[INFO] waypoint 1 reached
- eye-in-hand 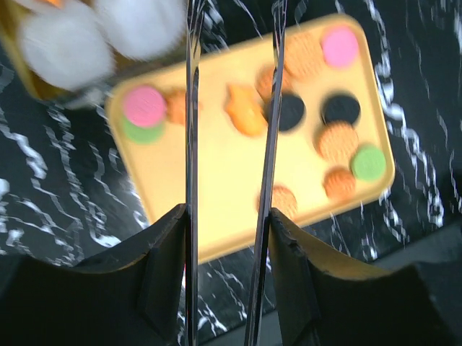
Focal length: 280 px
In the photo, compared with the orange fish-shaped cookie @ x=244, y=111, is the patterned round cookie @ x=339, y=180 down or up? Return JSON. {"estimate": "down"}
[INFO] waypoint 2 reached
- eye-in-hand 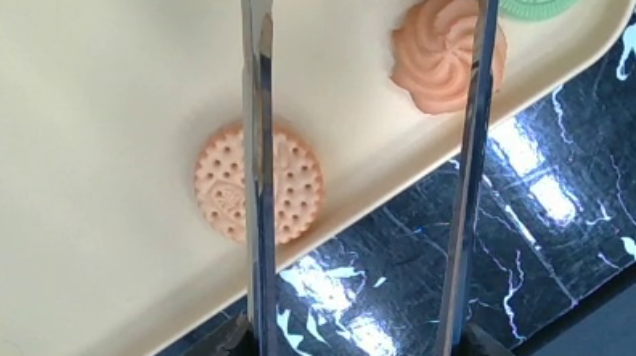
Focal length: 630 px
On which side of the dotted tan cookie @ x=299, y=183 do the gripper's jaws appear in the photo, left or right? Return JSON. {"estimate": "right"}
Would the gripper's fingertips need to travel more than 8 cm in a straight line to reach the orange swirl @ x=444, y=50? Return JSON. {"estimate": true}
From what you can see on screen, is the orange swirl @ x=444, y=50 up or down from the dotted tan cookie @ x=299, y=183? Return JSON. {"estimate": "up"}
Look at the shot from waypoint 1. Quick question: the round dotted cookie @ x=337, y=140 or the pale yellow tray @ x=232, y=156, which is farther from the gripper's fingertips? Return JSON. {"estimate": "round dotted cookie"}
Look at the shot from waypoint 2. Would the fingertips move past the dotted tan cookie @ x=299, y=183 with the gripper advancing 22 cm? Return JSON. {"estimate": true}
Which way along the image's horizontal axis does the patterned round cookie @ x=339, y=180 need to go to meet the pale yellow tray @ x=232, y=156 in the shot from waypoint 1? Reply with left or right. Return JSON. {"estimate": "left"}
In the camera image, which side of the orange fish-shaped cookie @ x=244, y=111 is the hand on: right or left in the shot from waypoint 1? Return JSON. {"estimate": "left"}
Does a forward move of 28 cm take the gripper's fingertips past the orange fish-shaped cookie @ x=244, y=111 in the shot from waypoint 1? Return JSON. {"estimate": true}
